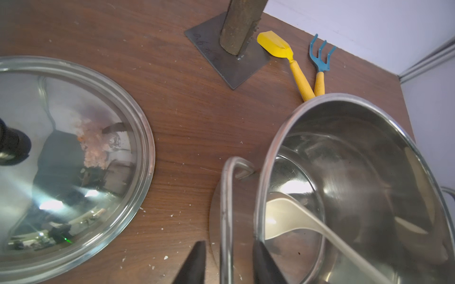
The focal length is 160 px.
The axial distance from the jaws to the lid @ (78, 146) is 139 mm.
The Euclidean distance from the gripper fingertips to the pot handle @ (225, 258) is 11 mm.
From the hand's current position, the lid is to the left.
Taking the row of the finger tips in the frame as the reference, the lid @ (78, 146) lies above it.
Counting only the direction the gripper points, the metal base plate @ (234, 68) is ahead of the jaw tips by 350 mm.
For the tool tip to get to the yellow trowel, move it 109 mm right, 133 mm up and 404 mm forward.
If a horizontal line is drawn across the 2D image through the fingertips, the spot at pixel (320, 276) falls below it.
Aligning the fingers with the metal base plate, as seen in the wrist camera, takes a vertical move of 78 mm up.
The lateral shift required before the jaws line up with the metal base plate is 17 mm right.
